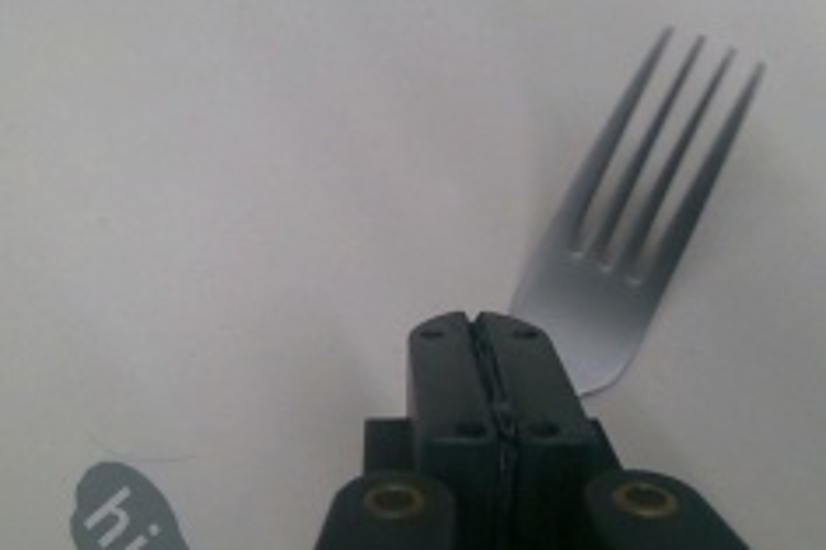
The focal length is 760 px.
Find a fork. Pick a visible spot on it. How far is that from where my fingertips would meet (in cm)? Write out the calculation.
Where the fingertips would meet: pixel (464, 373), depth ≈ 11.2 cm
Fork: pixel (593, 285), depth ≈ 14.3 cm
Ahead = object depth - fingertip depth = 14.3 - 11.2 = 3.1 cm
Right of the fingertips ≈ 2.7 cm
Down from the fingertips ≈ -1.5 cm
Total distance = sqrt(ahead^2 + right^2 + down^2) = sqrt(3.1^2 + 2.7^2 + (-1.5)^2) = 4.4 cm
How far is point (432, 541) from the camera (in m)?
0.07
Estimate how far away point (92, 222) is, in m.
0.15
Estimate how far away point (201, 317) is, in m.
0.15
